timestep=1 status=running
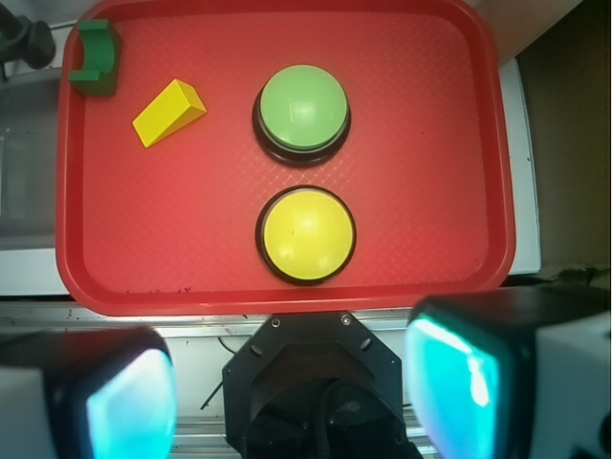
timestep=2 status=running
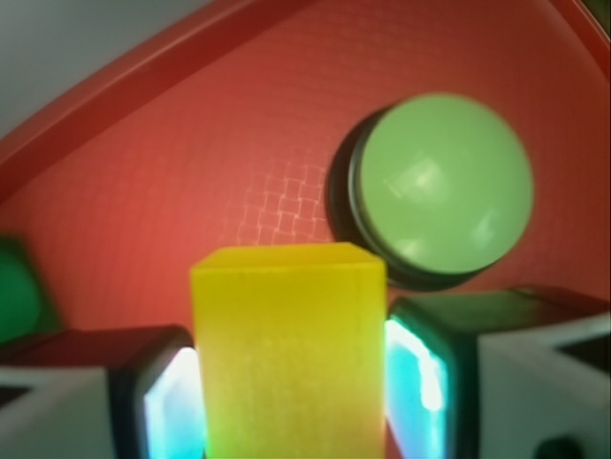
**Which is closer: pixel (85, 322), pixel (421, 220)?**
Pixel (421, 220)

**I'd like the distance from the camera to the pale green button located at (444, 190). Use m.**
0.113 meters

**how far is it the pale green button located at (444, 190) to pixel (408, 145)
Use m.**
0.021 meters

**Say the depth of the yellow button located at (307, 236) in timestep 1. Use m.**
0.251 meters

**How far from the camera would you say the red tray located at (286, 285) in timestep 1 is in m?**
0.286 meters

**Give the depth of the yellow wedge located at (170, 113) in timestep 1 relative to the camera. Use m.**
0.278 meters

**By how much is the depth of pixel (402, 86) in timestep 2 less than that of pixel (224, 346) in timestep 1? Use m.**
0.125 meters

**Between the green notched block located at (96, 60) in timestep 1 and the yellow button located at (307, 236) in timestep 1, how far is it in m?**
0.261 meters

